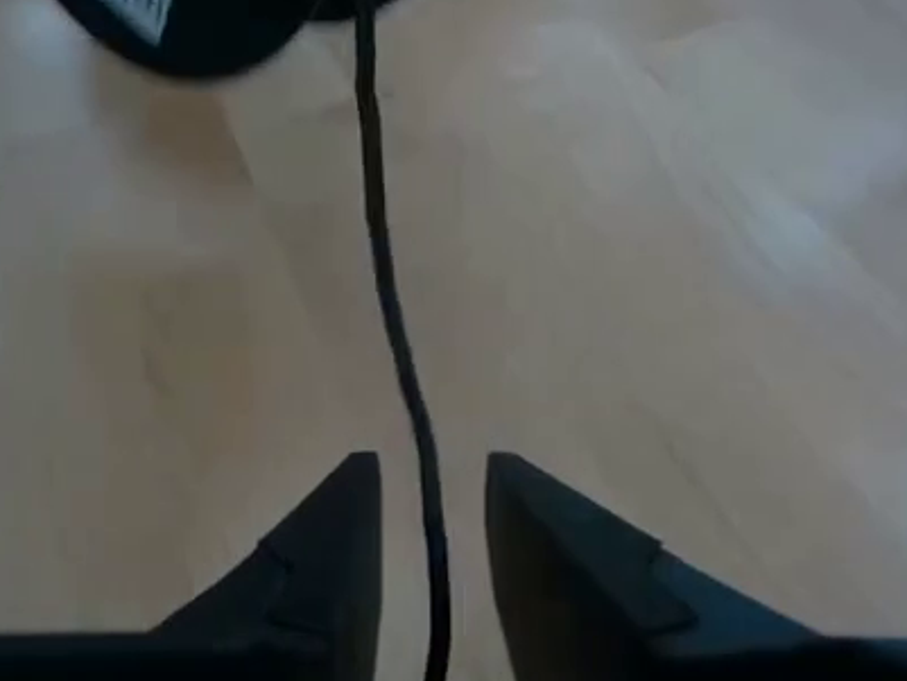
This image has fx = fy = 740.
Q1. Compute the distance from the fingertips to the round black reel at pixel x=193, y=12. Report lengths in inches.
A1. 2.9

